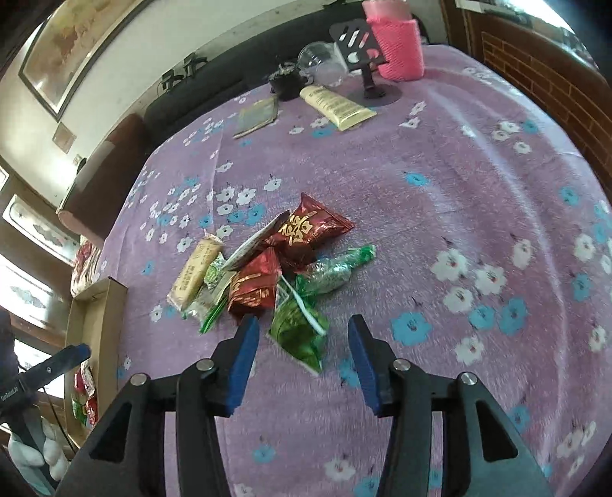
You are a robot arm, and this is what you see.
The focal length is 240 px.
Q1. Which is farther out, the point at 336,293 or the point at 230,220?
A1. The more distant is the point at 230,220.

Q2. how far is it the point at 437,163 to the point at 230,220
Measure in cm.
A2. I get 21.8 centimeters.

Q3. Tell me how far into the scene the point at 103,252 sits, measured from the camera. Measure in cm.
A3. It's 39.1 centimeters away.

